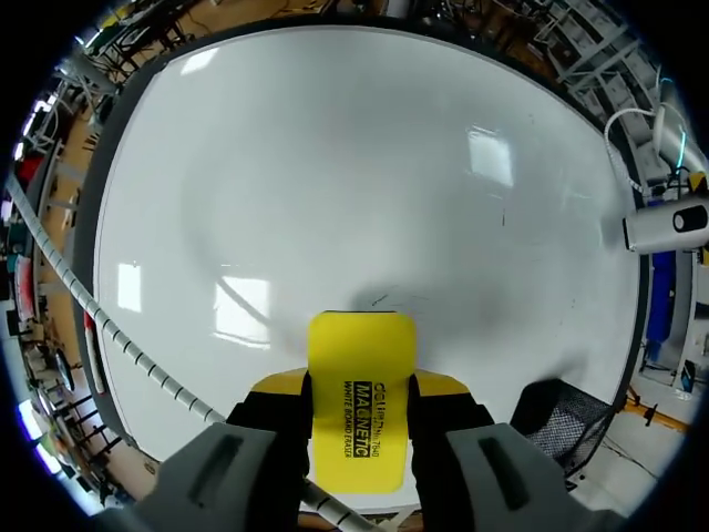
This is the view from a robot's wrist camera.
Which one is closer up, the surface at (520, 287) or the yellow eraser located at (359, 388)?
the yellow eraser located at (359, 388)
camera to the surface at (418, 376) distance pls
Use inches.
It's about 3.7 inches away.
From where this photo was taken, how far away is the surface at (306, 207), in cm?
Roughly 16.1 centimetres from the viewpoint.
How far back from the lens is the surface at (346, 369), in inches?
3.7 inches from the camera.
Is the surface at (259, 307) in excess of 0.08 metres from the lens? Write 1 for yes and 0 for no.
1
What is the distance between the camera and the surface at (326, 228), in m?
0.162 metres or so.
